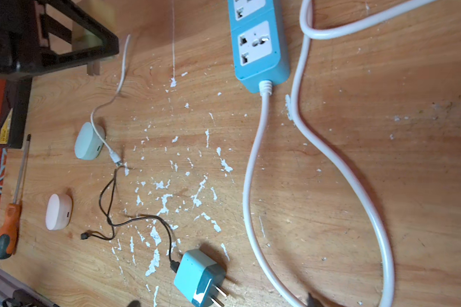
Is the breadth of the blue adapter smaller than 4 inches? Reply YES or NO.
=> YES
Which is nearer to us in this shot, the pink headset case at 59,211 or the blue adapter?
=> the blue adapter
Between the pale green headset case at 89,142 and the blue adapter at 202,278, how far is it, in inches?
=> about 11.2 inches
